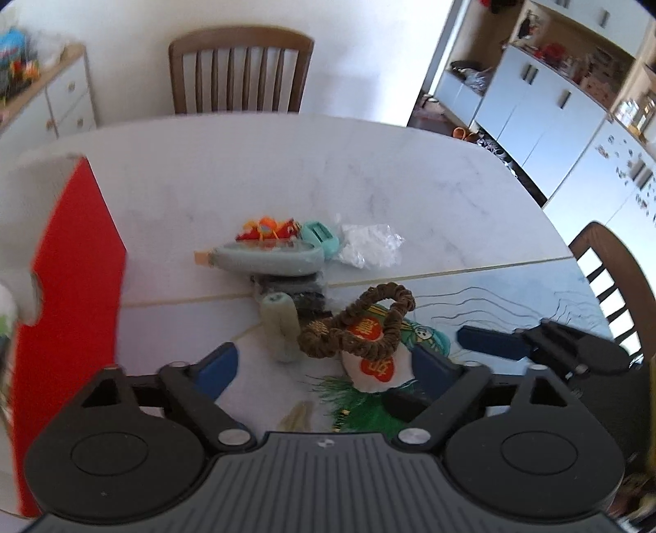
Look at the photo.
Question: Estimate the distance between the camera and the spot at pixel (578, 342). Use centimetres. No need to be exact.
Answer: 14

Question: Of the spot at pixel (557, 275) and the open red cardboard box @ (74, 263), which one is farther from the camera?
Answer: spot at pixel (557, 275)

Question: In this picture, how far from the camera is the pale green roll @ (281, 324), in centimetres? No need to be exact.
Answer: 19

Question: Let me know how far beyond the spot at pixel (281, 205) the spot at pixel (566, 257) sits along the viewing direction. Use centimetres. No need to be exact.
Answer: 7

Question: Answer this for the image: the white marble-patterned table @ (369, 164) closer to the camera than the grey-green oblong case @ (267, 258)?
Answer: no

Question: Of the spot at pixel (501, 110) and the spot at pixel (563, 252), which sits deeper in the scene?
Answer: spot at pixel (501, 110)

